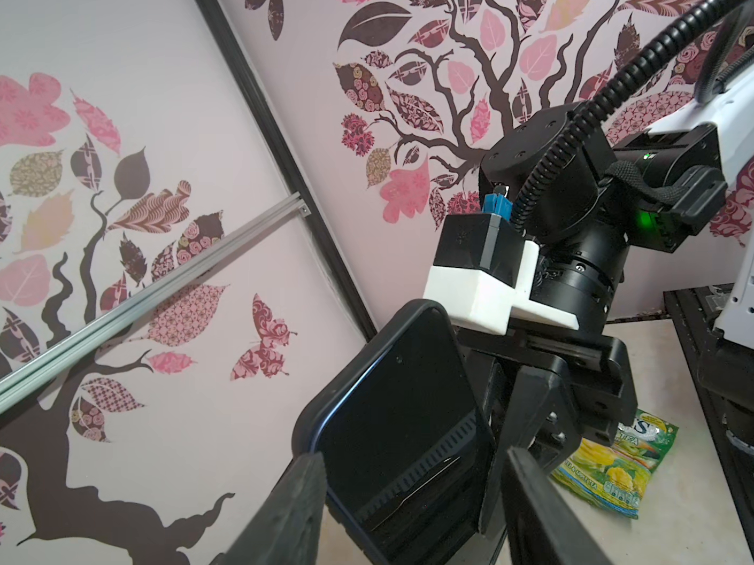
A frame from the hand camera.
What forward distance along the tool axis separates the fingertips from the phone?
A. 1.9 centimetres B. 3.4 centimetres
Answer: B
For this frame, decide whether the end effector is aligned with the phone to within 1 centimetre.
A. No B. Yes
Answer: A
